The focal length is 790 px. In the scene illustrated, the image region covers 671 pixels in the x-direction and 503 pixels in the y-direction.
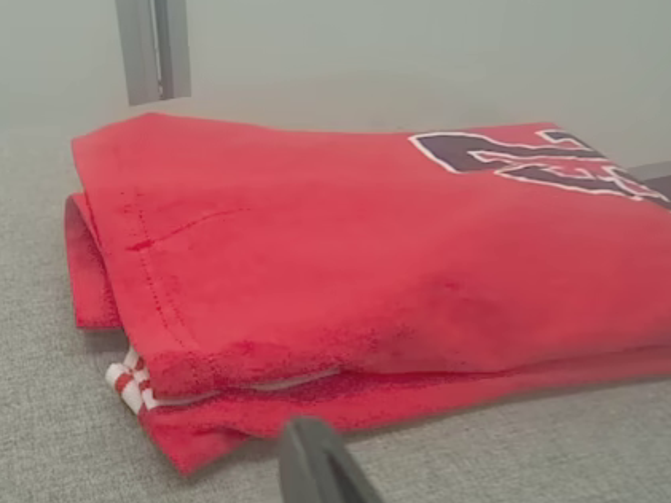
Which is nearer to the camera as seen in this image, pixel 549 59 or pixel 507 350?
pixel 507 350

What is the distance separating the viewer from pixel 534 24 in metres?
0.945

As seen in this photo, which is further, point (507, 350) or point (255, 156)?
point (255, 156)

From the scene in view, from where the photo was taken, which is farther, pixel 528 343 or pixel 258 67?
pixel 258 67

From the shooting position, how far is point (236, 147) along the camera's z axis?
0.319 metres

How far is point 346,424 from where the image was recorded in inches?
8.82

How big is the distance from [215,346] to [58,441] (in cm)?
5.7

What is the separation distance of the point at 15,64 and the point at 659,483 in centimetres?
67.5

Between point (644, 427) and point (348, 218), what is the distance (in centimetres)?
10.6

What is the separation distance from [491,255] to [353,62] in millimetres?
656

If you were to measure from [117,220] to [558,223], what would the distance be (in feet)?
0.447

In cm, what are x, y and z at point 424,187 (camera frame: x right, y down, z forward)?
(2.8, -2.1, 29.9)

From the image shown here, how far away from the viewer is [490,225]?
262mm

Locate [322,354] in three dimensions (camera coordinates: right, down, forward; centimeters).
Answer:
(-0.4, 2.8, 21.8)

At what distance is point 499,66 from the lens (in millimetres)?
952

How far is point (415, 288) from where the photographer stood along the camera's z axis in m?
0.234

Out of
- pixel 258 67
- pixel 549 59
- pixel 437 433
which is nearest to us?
pixel 437 433

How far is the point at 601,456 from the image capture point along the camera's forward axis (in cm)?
23.8

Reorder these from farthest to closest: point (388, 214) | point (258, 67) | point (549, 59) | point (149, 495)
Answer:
point (549, 59), point (258, 67), point (388, 214), point (149, 495)

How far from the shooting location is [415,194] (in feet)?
0.948

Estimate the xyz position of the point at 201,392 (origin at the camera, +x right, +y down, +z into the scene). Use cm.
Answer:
(-3.5, 3.8, 21.0)

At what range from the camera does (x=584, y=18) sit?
3.176 feet

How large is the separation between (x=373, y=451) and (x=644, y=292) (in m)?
0.092
